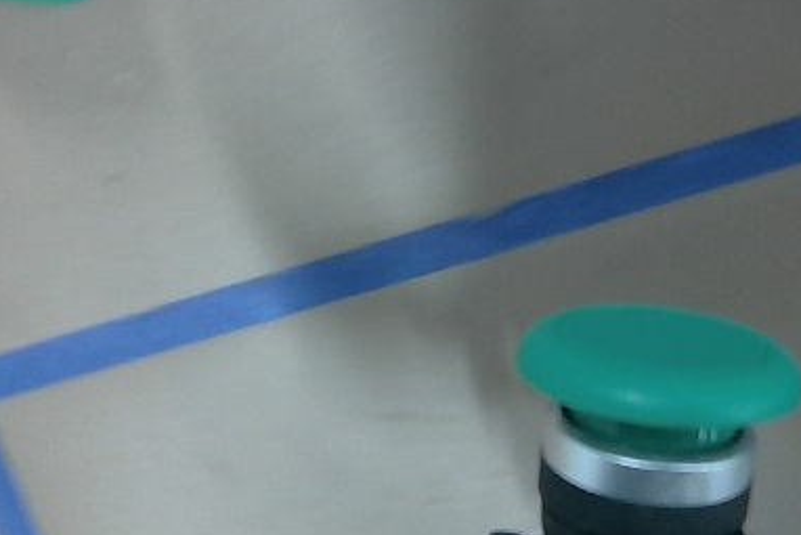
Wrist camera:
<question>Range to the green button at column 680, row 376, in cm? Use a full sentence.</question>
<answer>The green button at column 680, row 376 sits 11.8 centimeters from the camera.</answer>
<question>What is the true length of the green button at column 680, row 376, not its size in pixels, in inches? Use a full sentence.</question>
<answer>Based on the photo, the length of the green button at column 680, row 376 is estimated at 1.4 inches.</answer>
